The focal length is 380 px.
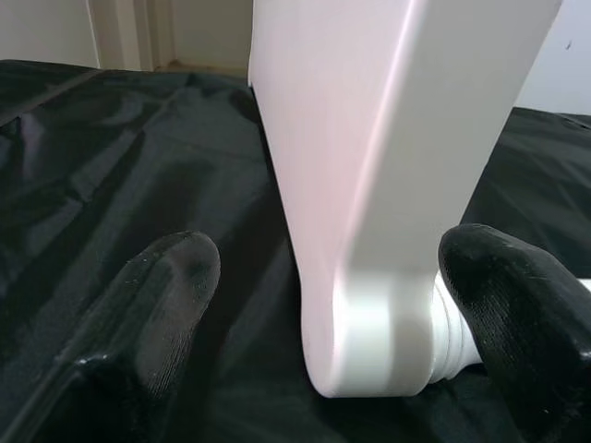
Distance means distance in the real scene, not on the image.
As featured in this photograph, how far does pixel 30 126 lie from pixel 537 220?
38.6 cm

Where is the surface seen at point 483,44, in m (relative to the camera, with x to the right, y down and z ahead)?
(0.047, -0.045, 0.094)

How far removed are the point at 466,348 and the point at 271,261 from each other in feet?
0.308

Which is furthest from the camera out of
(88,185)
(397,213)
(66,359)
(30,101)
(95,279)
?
(30,101)

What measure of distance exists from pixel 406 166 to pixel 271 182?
15.9cm

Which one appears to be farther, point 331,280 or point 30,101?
point 30,101

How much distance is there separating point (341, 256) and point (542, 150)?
0.349 m

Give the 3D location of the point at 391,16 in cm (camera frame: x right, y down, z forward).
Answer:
(2.4, -5.5, 9.8)

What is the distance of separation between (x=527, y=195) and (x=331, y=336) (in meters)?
0.227

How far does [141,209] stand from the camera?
8.28 inches

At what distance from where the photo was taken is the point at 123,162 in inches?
10.23

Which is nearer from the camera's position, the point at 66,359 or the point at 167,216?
the point at 66,359

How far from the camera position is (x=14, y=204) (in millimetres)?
202

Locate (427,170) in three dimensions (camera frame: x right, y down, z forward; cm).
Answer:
(3.8, -1.6, 11.0)

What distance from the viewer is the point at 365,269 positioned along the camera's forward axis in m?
0.127

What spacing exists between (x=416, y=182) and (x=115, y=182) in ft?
0.638

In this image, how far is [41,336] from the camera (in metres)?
0.135

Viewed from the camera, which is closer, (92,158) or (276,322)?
(276,322)

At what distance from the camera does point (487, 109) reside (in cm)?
10.2

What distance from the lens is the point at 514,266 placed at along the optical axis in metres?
0.072

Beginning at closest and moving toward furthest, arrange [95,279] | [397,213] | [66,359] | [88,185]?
[66,359], [397,213], [95,279], [88,185]

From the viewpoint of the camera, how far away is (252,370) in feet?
0.434

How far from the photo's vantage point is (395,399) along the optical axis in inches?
5.08
